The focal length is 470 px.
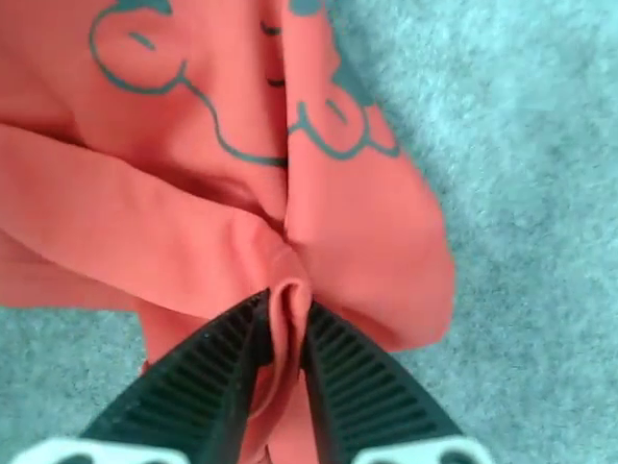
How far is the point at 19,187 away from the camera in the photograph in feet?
0.489

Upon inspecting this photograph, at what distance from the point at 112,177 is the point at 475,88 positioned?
0.424 ft

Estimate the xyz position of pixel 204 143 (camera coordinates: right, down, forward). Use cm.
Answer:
(-3.4, -2.9, 15.4)

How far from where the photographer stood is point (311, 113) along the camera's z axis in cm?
14.1

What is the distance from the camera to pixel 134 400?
3.40 inches

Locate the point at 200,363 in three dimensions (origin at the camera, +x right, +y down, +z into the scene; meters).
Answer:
(-0.023, 0.027, 0.099)

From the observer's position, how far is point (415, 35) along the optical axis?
0.533 feet

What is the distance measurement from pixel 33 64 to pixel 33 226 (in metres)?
0.050

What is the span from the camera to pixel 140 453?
0.073 m

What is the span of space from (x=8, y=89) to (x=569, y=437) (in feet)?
0.867

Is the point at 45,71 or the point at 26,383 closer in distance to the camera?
the point at 45,71

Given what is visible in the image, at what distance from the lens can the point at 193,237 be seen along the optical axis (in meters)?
0.156

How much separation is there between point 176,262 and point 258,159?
4.4 centimetres

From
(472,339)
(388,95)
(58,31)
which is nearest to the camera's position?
(58,31)

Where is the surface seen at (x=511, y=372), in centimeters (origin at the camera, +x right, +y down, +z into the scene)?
(8.8, 6.1, 20.4)

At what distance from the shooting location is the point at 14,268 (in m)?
0.169

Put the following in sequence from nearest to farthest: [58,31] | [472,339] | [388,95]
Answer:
1. [58,31]
2. [388,95]
3. [472,339]

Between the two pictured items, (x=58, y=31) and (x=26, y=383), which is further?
(x=26, y=383)

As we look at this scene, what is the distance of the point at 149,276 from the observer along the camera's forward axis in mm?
159

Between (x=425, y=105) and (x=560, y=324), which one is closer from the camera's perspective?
(x=425, y=105)

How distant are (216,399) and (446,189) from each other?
0.123 meters

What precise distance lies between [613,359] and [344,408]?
0.573 feet

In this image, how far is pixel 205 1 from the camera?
0.461 feet
